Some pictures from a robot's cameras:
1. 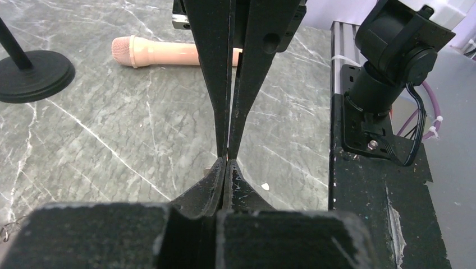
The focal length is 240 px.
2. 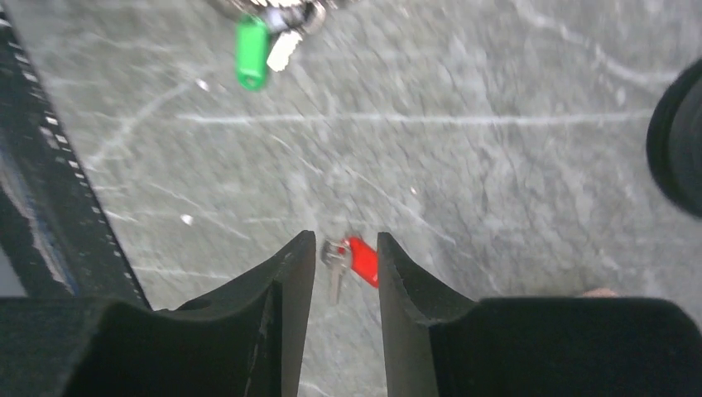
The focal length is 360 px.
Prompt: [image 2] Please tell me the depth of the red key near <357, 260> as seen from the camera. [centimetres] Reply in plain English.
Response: The red key near <357, 260> sits about 27 centimetres away.

